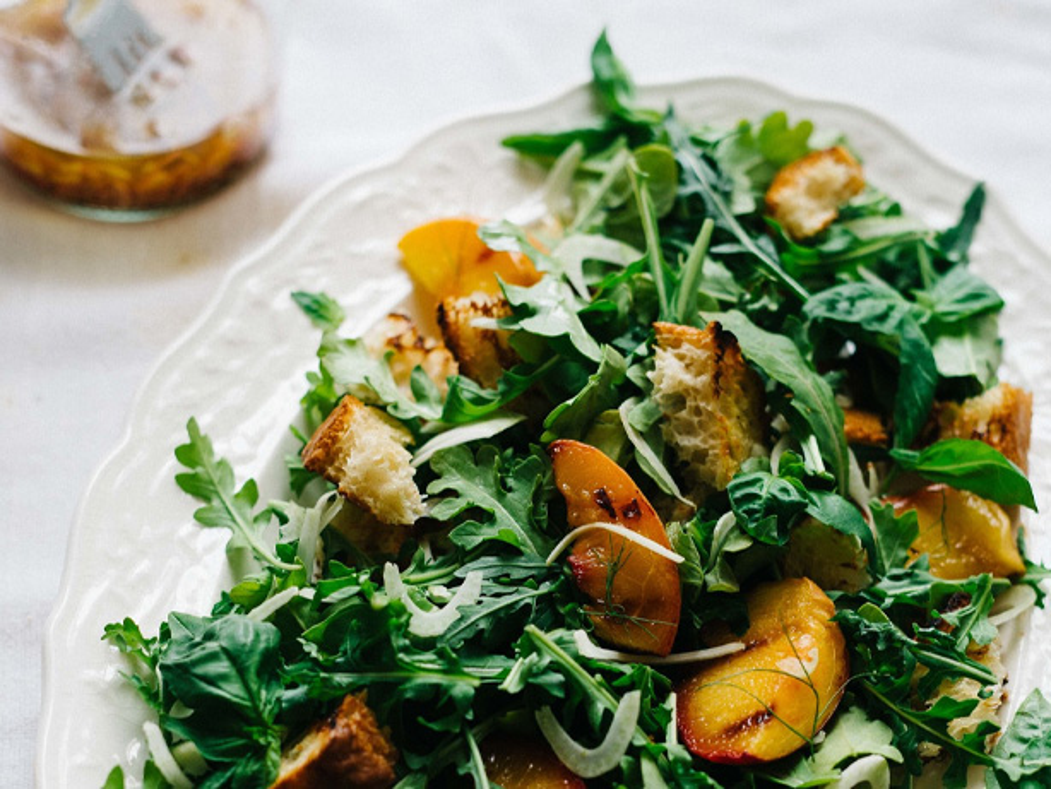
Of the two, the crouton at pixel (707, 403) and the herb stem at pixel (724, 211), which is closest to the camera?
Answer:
the crouton
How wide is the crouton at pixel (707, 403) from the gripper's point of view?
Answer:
around 28 mm
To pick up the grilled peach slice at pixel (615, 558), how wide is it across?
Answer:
around 26 mm
